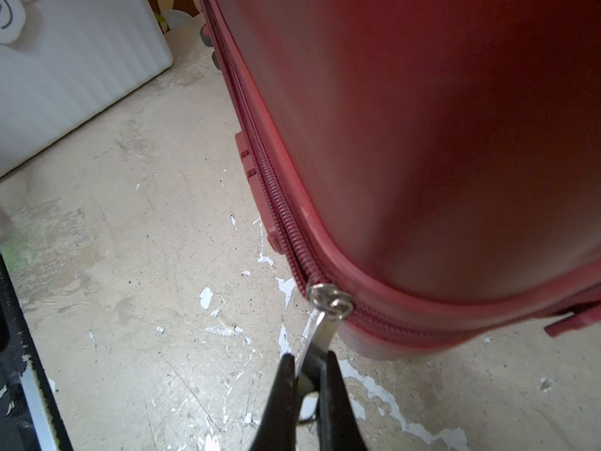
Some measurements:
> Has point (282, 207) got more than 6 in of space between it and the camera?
no
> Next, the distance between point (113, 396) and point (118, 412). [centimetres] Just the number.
1.2
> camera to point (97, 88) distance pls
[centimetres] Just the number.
34.6
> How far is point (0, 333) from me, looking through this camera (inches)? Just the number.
8.8
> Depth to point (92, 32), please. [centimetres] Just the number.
31.1
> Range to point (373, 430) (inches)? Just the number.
6.6
